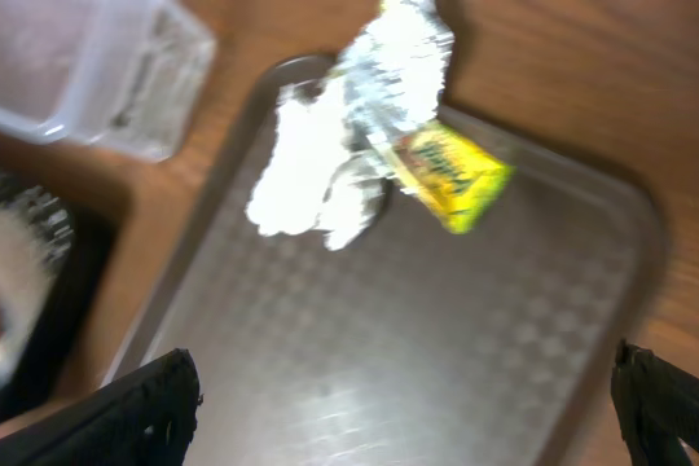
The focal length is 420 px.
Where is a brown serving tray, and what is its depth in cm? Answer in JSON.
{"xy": [407, 350], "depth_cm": 27.6}
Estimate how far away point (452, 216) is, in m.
0.265
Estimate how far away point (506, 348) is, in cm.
26.3
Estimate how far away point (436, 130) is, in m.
0.277
